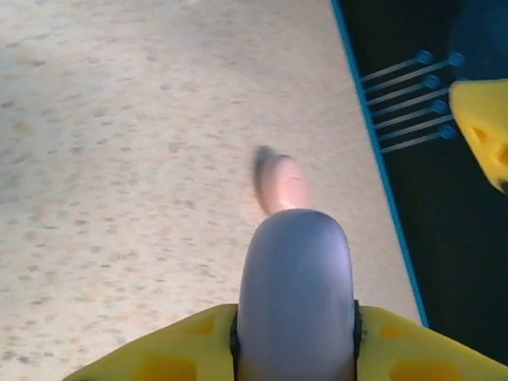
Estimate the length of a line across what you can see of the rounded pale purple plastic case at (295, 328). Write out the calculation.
Physical size ≈ 1.9 cm
Opposite edges: (238, 330), (353, 328)
Apparent size = √((353 - 238)² + (330 - 328)²) = 115 px
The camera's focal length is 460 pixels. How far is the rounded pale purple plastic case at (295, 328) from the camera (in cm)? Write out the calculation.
Distance from the camera = focal length × physical size / apparent size = 460 × 1.9 / 115 = 7.6 cm
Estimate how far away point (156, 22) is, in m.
0.27
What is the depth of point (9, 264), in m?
0.16
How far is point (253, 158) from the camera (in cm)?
32.7
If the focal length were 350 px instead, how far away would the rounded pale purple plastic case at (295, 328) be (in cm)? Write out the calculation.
Distance from the camera = focal length × physical size / apparent size = 350 × 1.9 / 115 = 5.8 cm
